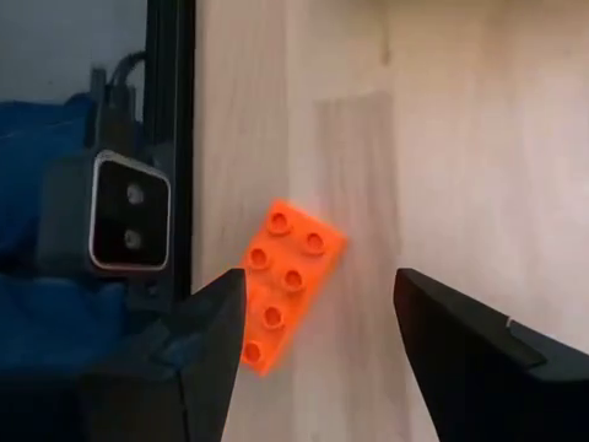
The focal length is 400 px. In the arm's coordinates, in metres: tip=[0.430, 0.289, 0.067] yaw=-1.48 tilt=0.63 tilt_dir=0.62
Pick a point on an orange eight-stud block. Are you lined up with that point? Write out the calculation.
Orange eight-stud block: at (288, 283)
Going straight down, the gripper lands at: (366, 288)
Error right in the image ≈ -0.027 m
Error up in the image ≈ 0.002 m
Image right, in the arm's axes = (cos(yaw), sin(yaw)) = (cos(-1.48), sin(-1.48)) = (0.091, -0.996)
Image up, in the arm's axes = (-sin(yaw), cos(yaw)) = (0.996, 0.091)
Move = error right × image right + error up × image up = -0.027 × (0.091, -0.996) + 0.002 × (0.996, 0.091) = (0.000, 0.027) m
New position = tip + move = (0.430, 0.289) + (0.000, 0.027) = (0.430, 0.316) m
Distance to move = √(0.000² + 0.027²) = 0.027 m
Lined up (within 0.02 m)? 0.027 ≥ 0.02, so no
